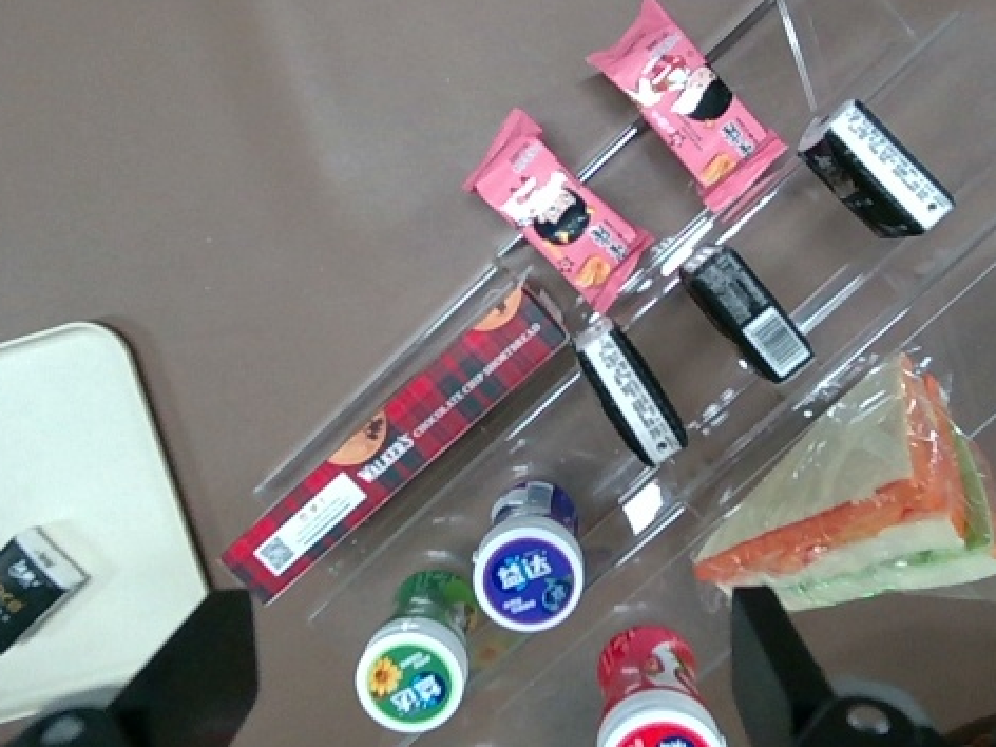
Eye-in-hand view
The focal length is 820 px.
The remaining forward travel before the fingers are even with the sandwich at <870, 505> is 6.6 inches.
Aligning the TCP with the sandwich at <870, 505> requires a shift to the right.
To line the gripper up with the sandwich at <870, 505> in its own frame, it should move 5.4 inches to the right and 1.8 inches down.
